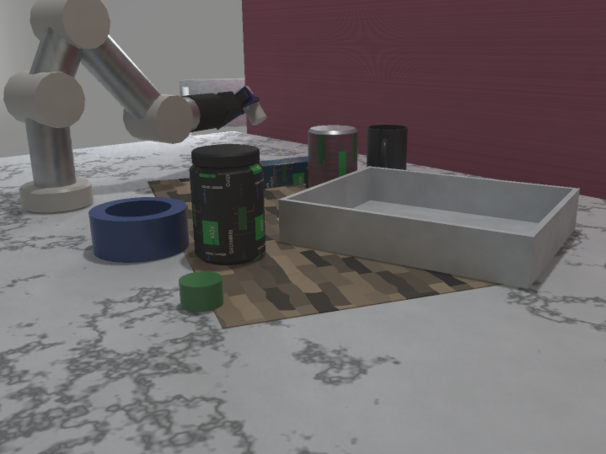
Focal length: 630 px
Looking at this photo, what's the depth of pixel <131, 64> (centimeters)? Digits only.
=> 97.1
What depth would a depth sensor at the camera report for the mug at <387, 146> (centimeters)? Digits only.
=> 98.6
Please report the distance between the lens and the can at <331, 152>. I need it in centimeters. Digits only.
=> 90.8
Is the cylinder at <201, 291> farther from the camera than pixel <361, 157>, or is it the other way around?
=> pixel <361, 157>
Pixel <510, 114> — depth (centimeters)? Digits only.
=> 110.8
Measured from the camera, is pixel <220, 193> farther than pixel <226, 83>?
=> no
Depth order question: does pixel <492, 239> come after pixel <235, 102> going away from the camera?
=> no
Let me check the distance from pixel <220, 193> to the cylinder at <201, 291>. I need it in centimeters. Digits only.
=> 13.3
